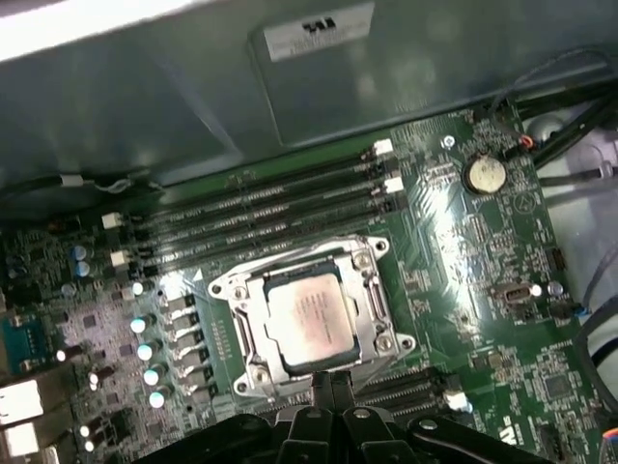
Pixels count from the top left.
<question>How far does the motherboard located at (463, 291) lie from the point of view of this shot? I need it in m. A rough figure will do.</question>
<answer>0.21</answer>
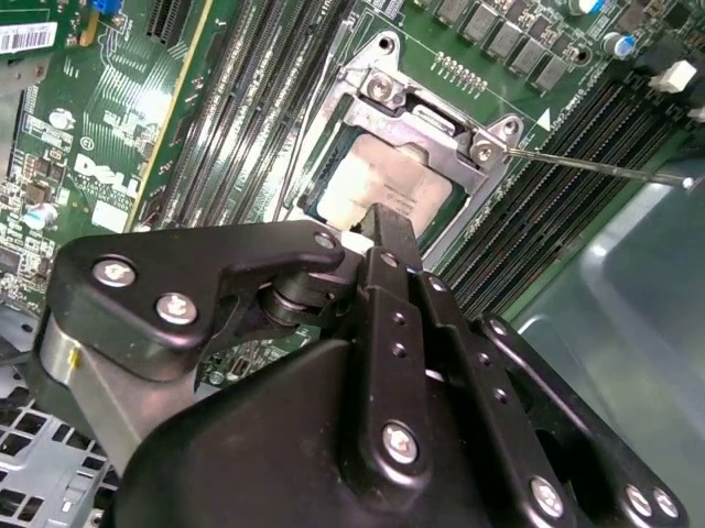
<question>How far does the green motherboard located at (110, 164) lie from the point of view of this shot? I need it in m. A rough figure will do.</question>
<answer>0.18</answer>
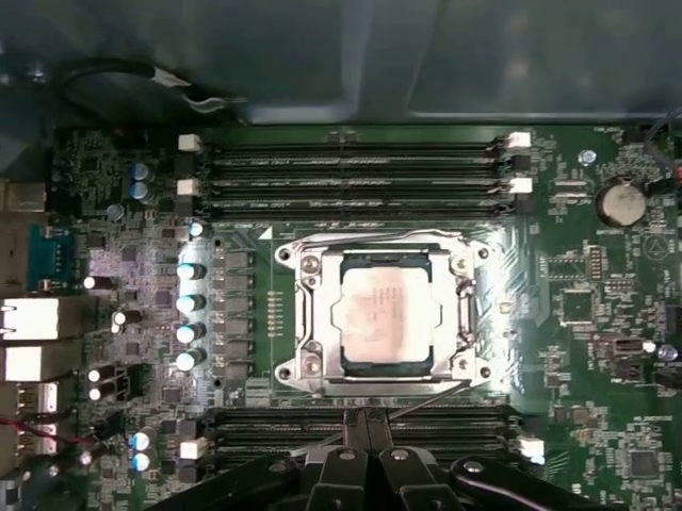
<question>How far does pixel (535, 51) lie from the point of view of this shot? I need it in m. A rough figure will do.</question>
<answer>0.15</answer>
